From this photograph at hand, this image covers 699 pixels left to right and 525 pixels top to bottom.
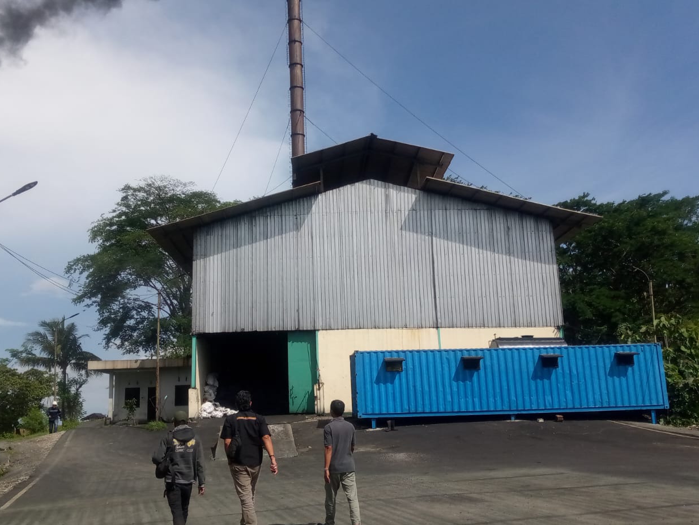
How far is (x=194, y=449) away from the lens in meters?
7.17

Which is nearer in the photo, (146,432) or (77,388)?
(146,432)

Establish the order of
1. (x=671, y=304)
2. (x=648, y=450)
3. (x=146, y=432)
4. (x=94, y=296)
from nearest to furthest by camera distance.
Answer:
(x=648, y=450)
(x=146, y=432)
(x=671, y=304)
(x=94, y=296)

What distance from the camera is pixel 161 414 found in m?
30.5

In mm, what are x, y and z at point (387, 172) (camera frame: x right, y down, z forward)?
(1694, -4094, 29306)

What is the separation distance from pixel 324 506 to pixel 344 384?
13807mm

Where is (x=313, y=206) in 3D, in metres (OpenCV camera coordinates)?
(-1.37, -2.13, 24.09)

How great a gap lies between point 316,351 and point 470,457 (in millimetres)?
9671

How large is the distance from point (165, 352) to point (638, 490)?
31.4 metres

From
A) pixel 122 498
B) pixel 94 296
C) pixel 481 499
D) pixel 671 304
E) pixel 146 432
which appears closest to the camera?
pixel 481 499

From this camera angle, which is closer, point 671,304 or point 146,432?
point 146,432

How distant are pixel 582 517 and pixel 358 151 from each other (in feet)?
67.9

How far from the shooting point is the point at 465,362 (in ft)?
64.4

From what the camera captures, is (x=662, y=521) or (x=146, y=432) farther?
(x=146, y=432)

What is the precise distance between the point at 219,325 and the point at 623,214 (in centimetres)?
2221

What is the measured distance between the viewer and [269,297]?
76.5 ft

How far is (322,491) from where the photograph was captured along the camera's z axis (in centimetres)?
1058

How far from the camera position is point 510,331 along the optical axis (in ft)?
78.0

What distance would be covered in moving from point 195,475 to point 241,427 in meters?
0.76

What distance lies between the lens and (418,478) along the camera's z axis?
38.0 feet

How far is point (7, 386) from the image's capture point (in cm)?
3324

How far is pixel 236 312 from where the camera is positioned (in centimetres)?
2330

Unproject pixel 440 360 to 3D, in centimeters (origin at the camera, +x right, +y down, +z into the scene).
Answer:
(277, 300, 1965)
